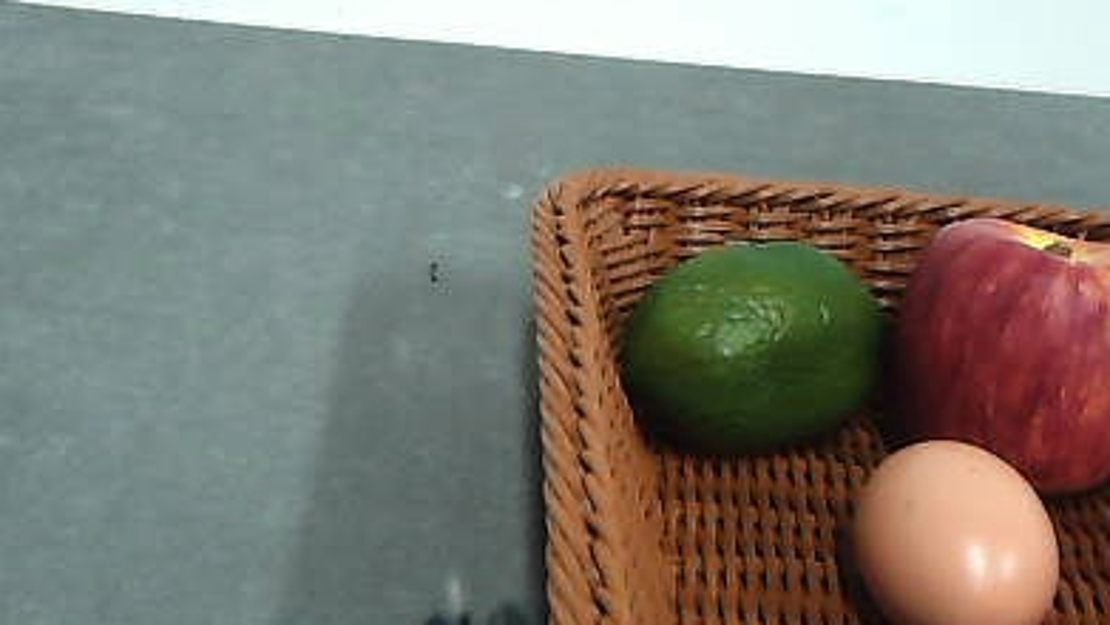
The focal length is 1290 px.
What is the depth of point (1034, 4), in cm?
70.5
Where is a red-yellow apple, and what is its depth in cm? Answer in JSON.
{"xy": [1034, 339], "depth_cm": 32.7}
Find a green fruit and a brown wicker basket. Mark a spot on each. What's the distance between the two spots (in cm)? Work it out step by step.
Green fruit: pixel (750, 348), depth: about 33.7 cm
Brown wicker basket: pixel (694, 575), depth: about 32.1 cm
Difference across the image: about 5.9 cm
Depth difference = 33.7 - 32.1 = 1.6 cm
Total distance = sqrt(difference across the image^2 + depth difference^2) = sqrt(5.9^2 + 1.6^2) = 6.1 cm
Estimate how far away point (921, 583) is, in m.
0.285
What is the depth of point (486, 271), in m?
0.485
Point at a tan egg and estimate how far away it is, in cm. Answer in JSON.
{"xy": [952, 532], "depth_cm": 28.6}
